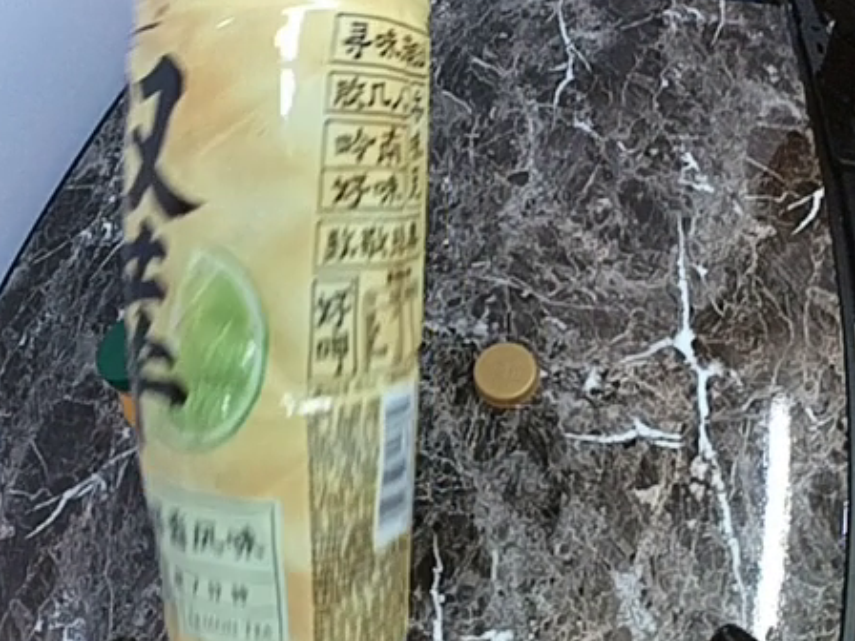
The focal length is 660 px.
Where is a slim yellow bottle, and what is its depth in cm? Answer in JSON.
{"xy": [279, 138], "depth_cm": 10.4}
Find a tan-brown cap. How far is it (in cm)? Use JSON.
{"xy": [508, 374], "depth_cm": 39.4}
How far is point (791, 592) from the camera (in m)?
0.302
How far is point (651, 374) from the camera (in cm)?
38.6
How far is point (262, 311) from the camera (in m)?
0.111
